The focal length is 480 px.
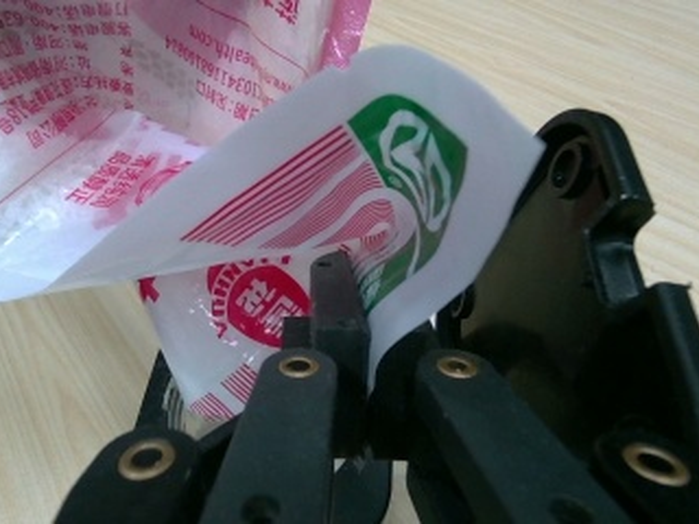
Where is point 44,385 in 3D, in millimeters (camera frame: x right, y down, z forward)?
(-155, 63, 228)

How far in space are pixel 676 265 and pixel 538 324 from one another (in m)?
0.223

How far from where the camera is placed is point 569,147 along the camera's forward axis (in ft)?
0.276

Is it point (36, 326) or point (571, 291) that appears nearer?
point (571, 291)

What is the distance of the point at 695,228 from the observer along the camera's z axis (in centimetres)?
26.4

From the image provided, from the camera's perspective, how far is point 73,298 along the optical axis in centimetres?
25.7

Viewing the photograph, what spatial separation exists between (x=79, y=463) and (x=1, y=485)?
36mm

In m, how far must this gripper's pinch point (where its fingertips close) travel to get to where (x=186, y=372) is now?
0.053

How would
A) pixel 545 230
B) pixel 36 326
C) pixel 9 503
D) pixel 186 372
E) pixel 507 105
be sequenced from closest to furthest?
1. pixel 545 230
2. pixel 186 372
3. pixel 9 503
4. pixel 36 326
5. pixel 507 105

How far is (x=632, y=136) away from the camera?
0.304 meters

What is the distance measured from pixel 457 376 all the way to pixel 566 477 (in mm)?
21

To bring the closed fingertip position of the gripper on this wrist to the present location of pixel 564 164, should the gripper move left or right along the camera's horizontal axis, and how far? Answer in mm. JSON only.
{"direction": "right", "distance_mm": 36}

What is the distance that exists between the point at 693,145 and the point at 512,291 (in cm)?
28.6

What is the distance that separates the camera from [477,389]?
6.7 centimetres

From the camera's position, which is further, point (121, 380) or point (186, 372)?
point (121, 380)

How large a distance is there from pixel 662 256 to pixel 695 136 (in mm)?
98

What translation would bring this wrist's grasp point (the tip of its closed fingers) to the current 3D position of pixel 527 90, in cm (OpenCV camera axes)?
(12.2, -12.4, 22.2)

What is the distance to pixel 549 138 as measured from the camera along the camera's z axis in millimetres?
76

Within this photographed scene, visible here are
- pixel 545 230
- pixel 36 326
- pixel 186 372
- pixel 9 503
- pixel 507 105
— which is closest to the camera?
pixel 545 230

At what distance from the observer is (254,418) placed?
6.0 cm

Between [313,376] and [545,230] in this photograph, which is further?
[545,230]

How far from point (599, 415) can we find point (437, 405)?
2.0cm

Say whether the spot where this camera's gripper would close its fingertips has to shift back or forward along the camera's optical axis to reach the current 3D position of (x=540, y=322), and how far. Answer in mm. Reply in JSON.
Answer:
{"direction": "back", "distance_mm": 39}

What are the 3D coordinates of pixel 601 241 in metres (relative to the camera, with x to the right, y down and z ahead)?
(0.038, -0.003, 0.075)

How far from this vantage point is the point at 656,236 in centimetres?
26.1

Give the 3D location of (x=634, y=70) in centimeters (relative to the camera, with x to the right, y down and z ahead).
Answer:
(19.4, -13.1, 33.9)

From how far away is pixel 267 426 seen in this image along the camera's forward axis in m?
0.059
